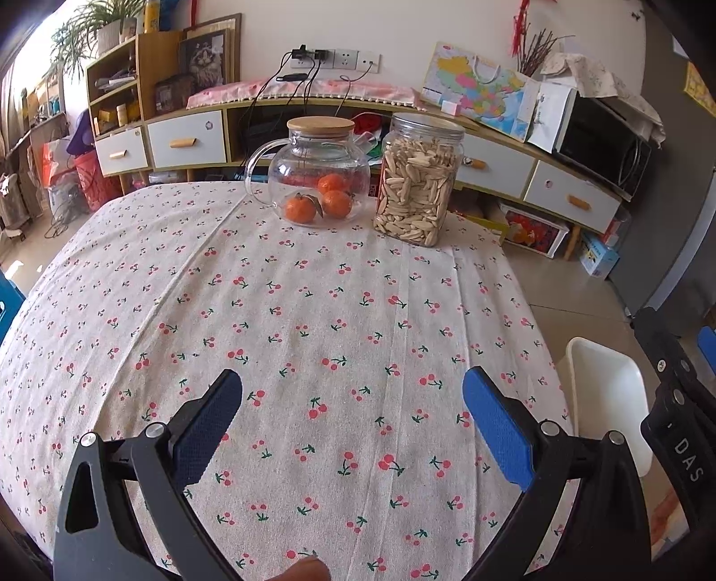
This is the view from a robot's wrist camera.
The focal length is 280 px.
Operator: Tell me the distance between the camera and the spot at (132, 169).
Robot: about 81.5 centimeters
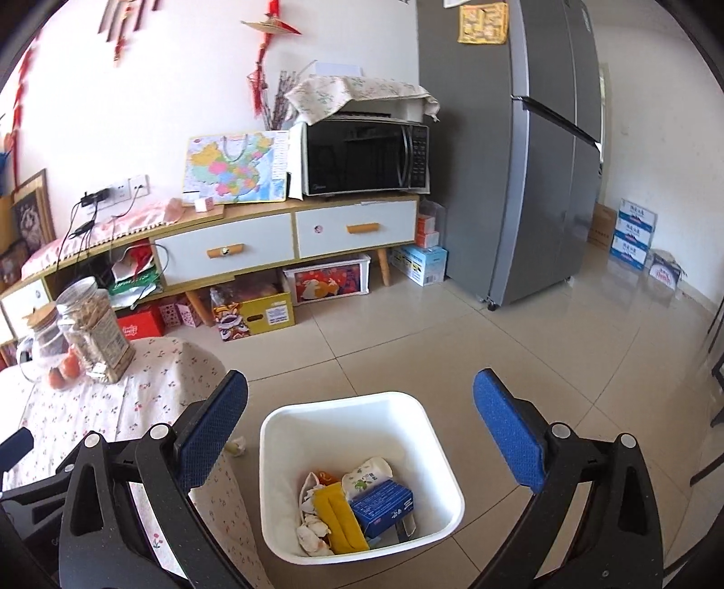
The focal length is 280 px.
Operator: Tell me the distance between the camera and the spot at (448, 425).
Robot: about 62.1 centimeters
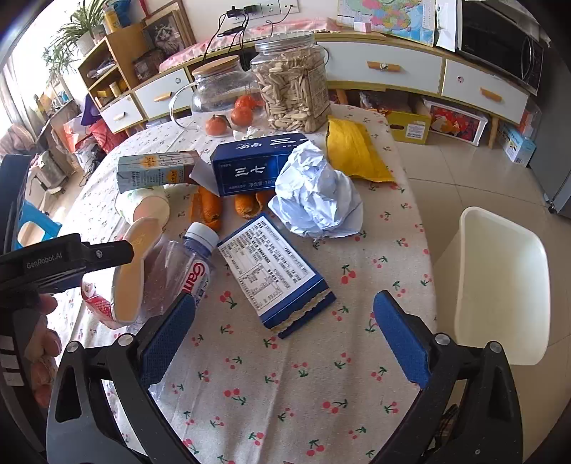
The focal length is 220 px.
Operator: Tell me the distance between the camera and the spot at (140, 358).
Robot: about 5.7 centimeters
